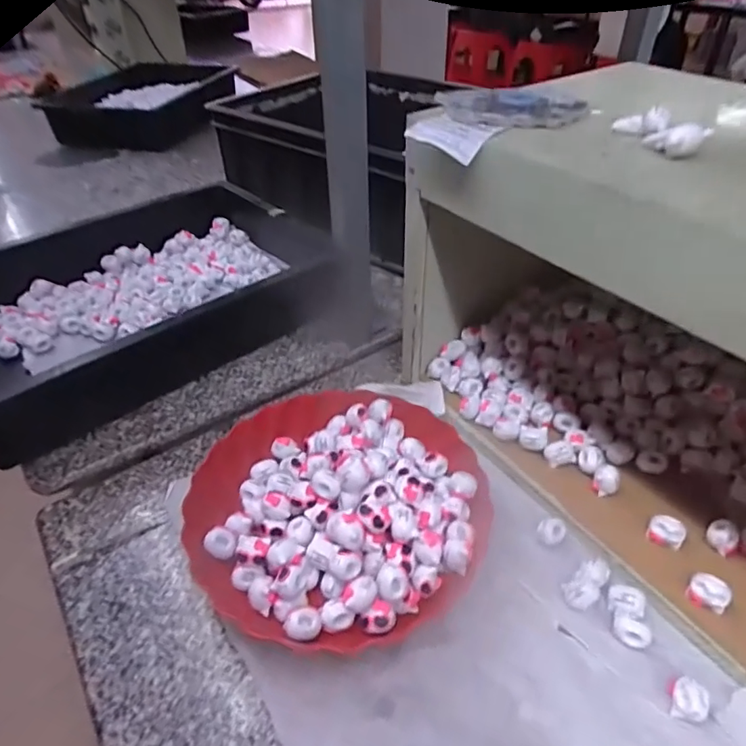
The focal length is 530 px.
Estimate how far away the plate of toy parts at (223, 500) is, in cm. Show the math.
Edge pixels: (181, 518), (493, 518)
Real size ≈ 26.7 cm
Apparent size = 493 − 181 = 312 px
Distance from the camera = focal length × real size / apparent size = 530 × 26.7 / 312 = 45.4 cm
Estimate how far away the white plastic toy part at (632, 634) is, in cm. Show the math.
Edge pixels: (612, 625), (652, 641)
Real size ≈ 3.1 cm
Apparent size = √((652 − 612)² + (641 − 625)²) = 43 px
Distance from the camera = focal length × real size / apparent size = 530 × 3.1 / 43 = 38.2 cm
